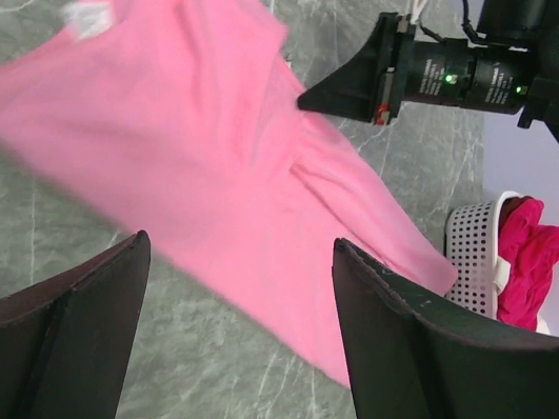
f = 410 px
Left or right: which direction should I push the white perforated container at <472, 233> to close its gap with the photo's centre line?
left

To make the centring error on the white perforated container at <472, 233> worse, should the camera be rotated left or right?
left

